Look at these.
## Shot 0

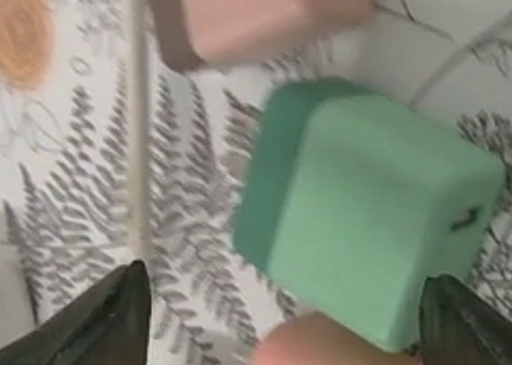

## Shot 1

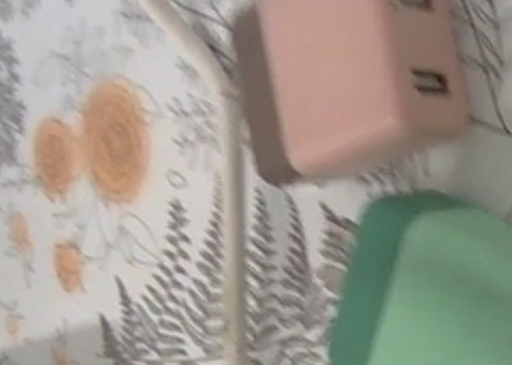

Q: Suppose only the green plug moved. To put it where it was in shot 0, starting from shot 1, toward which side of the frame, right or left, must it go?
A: left
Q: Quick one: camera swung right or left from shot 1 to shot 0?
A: right
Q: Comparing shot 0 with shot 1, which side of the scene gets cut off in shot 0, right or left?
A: left
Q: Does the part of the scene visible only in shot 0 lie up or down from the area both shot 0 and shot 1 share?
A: down
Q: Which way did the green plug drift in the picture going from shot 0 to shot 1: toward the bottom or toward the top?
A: toward the bottom
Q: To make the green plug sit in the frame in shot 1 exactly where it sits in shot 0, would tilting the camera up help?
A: no
